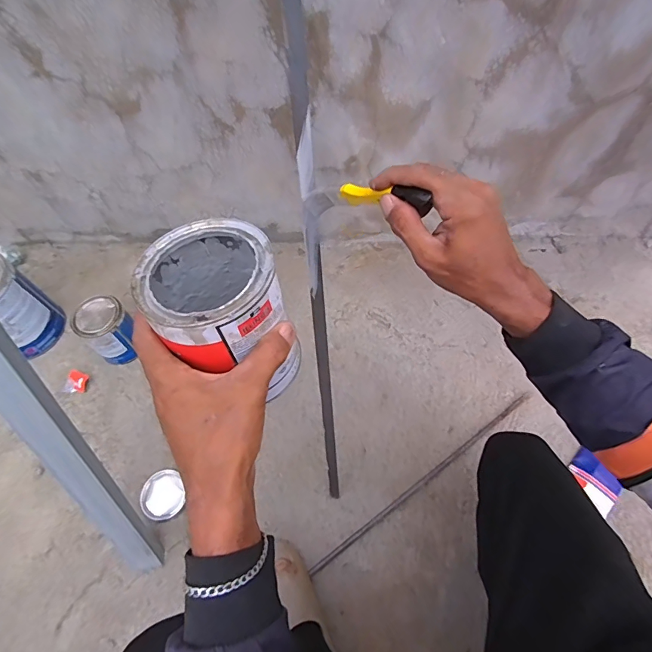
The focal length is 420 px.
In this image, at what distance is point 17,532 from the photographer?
0.790 m

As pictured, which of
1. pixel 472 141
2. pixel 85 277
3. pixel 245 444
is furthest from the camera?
pixel 85 277

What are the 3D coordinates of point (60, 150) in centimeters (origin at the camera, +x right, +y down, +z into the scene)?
(-55.1, -36.4, 87.3)

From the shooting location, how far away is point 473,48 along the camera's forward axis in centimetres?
69.2

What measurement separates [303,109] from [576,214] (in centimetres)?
87.2

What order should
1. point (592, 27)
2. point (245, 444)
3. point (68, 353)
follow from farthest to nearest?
1. point (68, 353)
2. point (592, 27)
3. point (245, 444)

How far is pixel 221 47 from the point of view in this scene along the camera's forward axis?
2.279ft

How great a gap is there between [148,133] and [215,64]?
212 mm

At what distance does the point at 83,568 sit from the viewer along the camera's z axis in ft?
2.512

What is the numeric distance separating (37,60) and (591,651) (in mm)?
1131

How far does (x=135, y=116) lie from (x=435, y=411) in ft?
2.738

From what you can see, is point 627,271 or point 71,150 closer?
point 71,150

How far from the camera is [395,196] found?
0.340 meters

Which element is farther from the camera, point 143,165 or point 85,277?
point 85,277

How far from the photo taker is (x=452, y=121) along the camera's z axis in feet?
2.668

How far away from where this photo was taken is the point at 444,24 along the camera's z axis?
2.176ft

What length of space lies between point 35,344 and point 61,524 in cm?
39.7

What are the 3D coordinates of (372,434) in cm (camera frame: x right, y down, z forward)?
(9.6, 22.4, 86.5)

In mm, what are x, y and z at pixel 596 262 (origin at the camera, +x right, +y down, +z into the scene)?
(670, -157, 1043)

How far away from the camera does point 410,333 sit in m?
0.979

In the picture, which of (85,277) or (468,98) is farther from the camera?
(85,277)

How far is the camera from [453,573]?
74.2cm

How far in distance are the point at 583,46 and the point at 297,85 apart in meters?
0.579
